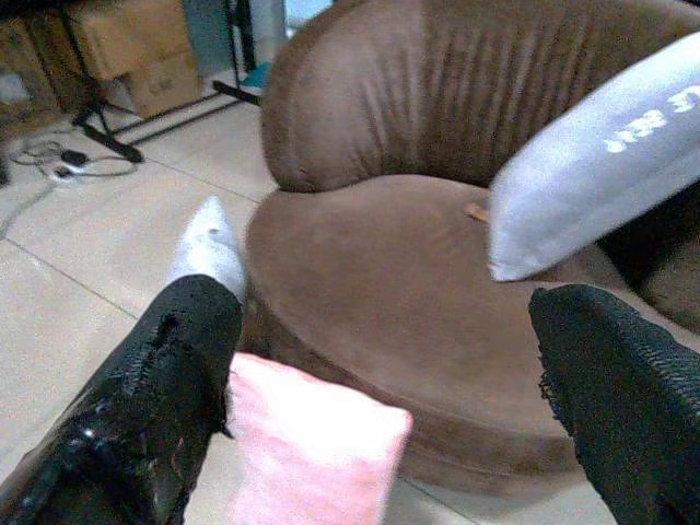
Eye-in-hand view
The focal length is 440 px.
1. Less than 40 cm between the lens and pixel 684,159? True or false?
false
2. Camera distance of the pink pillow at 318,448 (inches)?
22.3 in
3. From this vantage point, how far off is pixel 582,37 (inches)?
30.1 in
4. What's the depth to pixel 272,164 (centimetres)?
85.6 cm
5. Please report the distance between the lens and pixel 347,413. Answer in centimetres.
56.6 cm
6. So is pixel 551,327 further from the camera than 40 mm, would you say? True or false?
true
